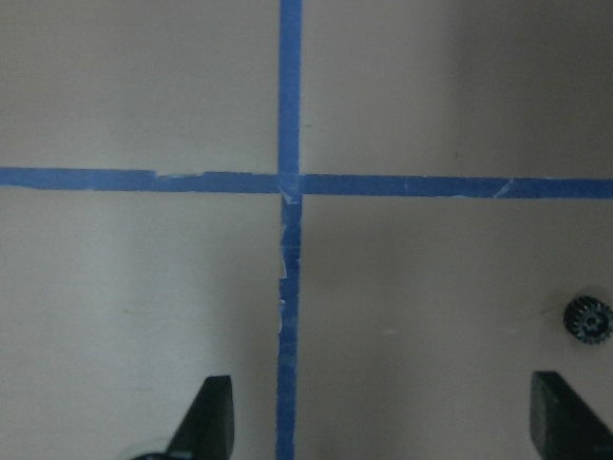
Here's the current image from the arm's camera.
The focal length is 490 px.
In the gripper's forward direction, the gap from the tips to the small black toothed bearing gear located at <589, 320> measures 0.084m.
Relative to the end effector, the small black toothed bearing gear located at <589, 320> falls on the right.
